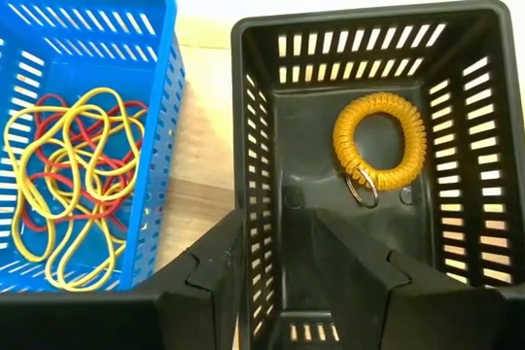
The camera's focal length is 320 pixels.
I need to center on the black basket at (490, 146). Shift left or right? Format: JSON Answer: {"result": "right"}
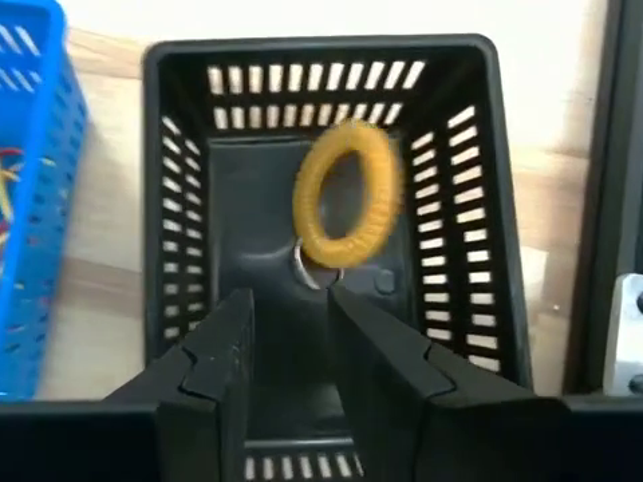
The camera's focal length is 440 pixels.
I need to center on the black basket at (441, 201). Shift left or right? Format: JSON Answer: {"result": "right"}
